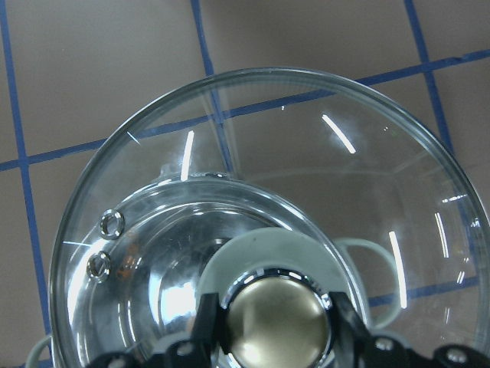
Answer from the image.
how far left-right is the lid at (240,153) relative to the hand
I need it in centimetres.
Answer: 1.9 left
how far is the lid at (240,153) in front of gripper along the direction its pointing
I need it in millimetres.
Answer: 248
